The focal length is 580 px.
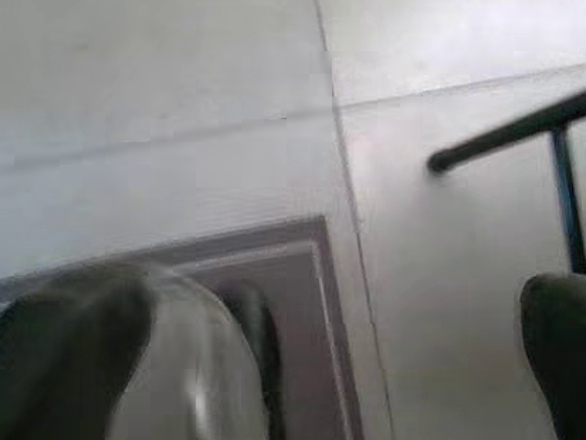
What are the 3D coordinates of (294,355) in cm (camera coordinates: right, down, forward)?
(0.1, 15.1, 63.3)

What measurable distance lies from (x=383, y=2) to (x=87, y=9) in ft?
1.03

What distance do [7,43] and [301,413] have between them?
51.0cm

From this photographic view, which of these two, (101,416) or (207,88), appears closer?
(101,416)

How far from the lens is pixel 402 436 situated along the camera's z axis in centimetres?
63.7

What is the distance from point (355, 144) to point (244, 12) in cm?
18.1

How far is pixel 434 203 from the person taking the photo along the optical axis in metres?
0.63

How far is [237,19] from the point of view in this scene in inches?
24.14

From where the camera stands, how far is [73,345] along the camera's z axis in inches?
2.76

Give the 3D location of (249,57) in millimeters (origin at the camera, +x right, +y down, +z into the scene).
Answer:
(-47, -171, 614)

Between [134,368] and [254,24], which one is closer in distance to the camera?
[134,368]

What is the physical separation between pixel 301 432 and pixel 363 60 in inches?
16.26

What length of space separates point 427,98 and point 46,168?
1.383 feet

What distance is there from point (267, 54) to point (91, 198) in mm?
246

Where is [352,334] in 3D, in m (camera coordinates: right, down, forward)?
(0.066, 0.127, 0.634)

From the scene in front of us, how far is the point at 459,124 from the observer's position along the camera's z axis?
0.63m

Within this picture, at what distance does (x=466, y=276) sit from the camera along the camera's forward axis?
2.065ft

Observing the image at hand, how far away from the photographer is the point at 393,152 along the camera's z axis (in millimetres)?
634

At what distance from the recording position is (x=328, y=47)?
625 mm

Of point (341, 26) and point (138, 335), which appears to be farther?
point (341, 26)

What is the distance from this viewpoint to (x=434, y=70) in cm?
62.5
